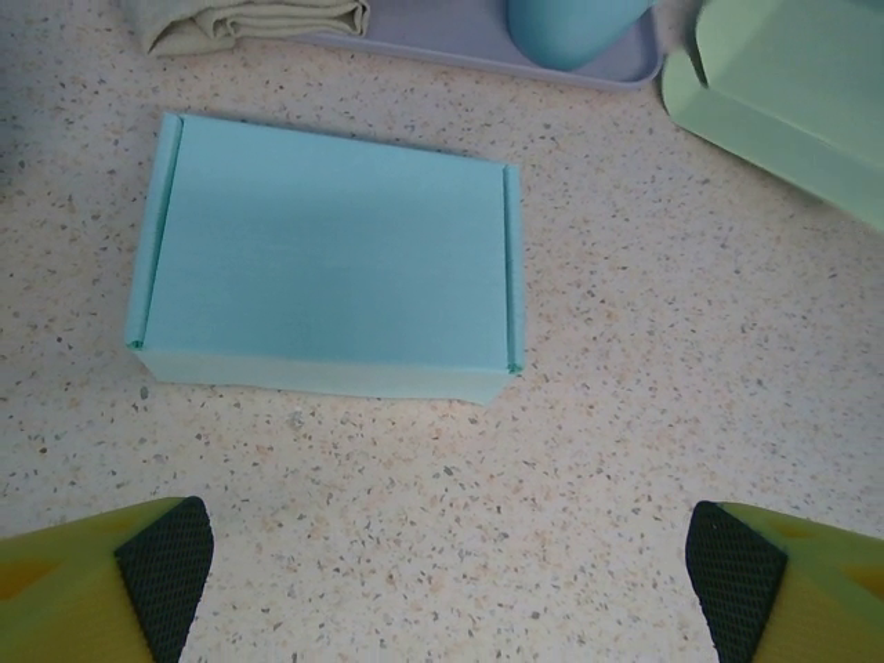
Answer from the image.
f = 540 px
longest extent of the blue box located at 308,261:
15.4 centimetres
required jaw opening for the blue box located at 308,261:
10.9 centimetres
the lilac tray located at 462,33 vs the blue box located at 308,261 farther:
the lilac tray
